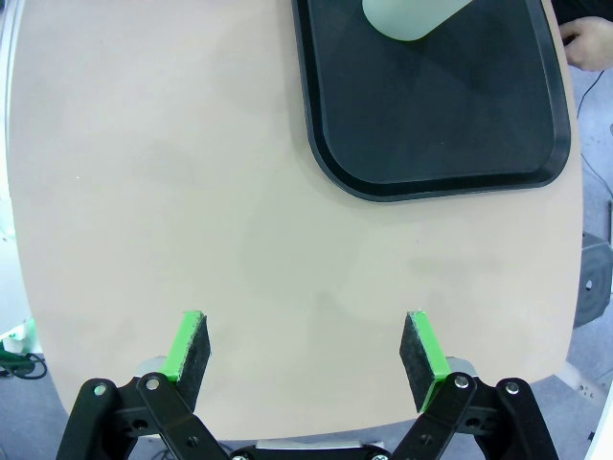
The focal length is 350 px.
(1) Please tell me the depth of the bare counter at (145, 192) as seen from the camera. (Unit: m) A rough figure will do.
Solution: Approximately 0.27 m.
(2) Order the surface at (431, 346) and the surface at (316, 218) by distance to the camera: which is closest?
Solution: The surface at (431, 346).
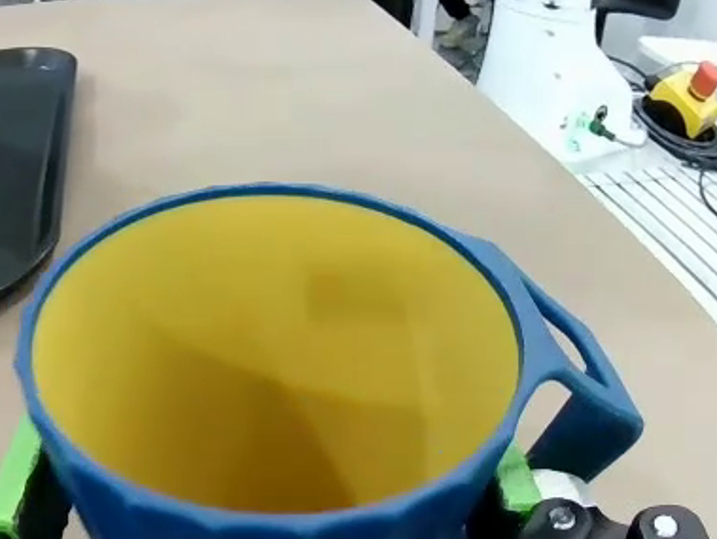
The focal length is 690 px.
(3) Please tell me the depth of the surface at (557, 477) as seen from the camera. (Unit: m) A rough figure will do.
Solution: Approximately 0.11 m.
(4) Order the mug at (280, 401) and the surface at (553, 174) by distance to the camera: which is closest?
Solution: The mug at (280, 401).
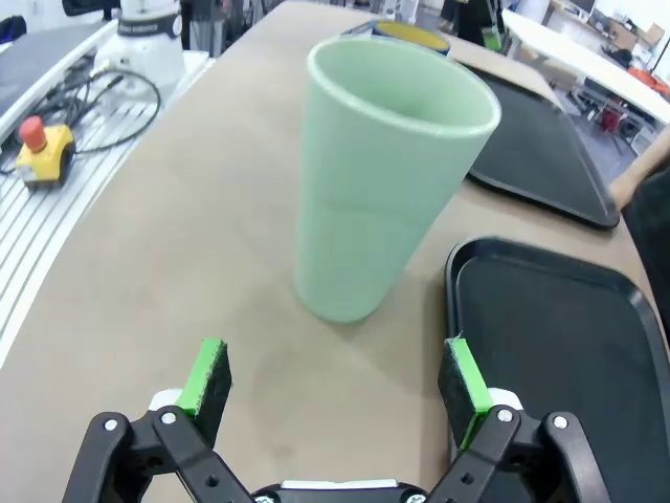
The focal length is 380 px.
(5) Please tell me the depth of the tumbler at (379, 178) as seen from the camera. (Unit: m) A rough figure will do.
Solution: Approximately 0.15 m.
(6) Order the red stop button at (40, 145) and the surface at (118, 97) by distance to the camera: which is closest?
Solution: The red stop button at (40, 145).
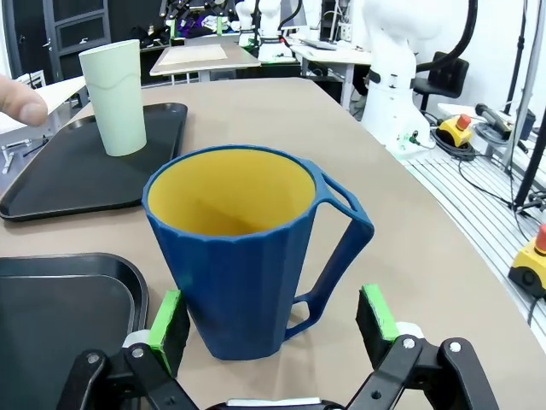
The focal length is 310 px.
(7) Please tell me the depth of the mug at (248, 248) as seen from the camera. (Unit: m) A rough figure will do.
Solution: Approximately 0.10 m.
(8) Order the surface at (502, 43) and the surface at (488, 108) by distance to the camera: which is closest?
Solution: The surface at (488, 108).
